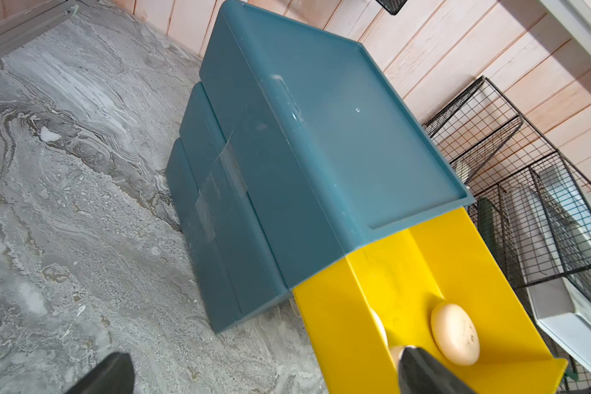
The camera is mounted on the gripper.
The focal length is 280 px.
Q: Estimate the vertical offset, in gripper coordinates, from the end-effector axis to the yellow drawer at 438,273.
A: down by 10.4 cm
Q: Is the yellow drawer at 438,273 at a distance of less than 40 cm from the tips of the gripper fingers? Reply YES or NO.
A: YES
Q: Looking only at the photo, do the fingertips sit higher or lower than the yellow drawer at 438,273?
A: lower
